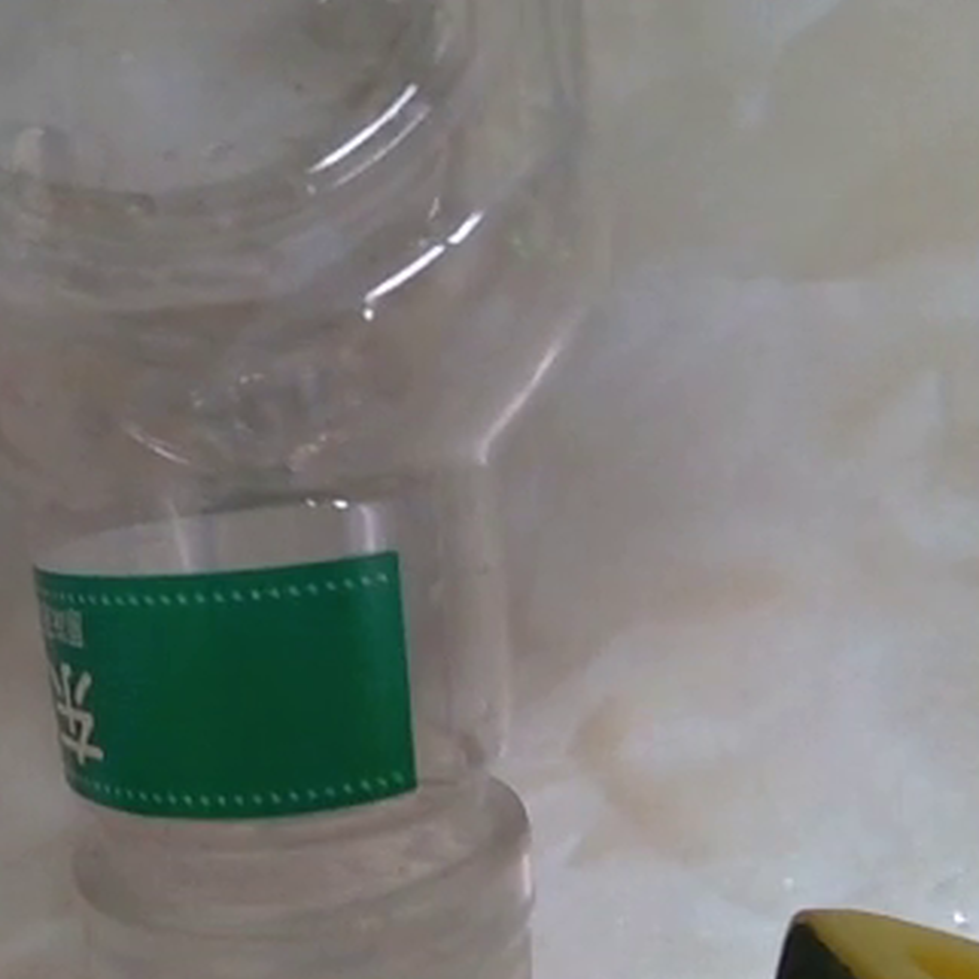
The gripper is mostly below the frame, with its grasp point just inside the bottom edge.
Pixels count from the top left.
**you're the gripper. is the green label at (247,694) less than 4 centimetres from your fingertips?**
yes

